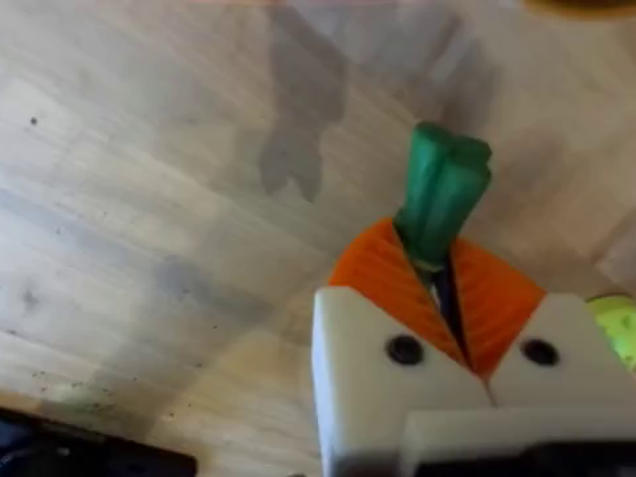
The point at (537,135) and the point at (113,56): which of them is farther from the lens?
The point at (537,135).
Along the viewing direction, how far away is the point at (370,62)?
~24.8 cm.
At what distance from the camera does the point at (570,139) appear?
~29.6 cm.
i need the depth for the point at (595,133)
~29.7 cm.
What's the depth to the point at (172,407)?
~32.1 cm.
How far from the camera would you say the point at (80,130) is?
~23.2 cm.
Using depth, how far is the point at (537,135) from the point at (570,139)?
~2.4 cm.
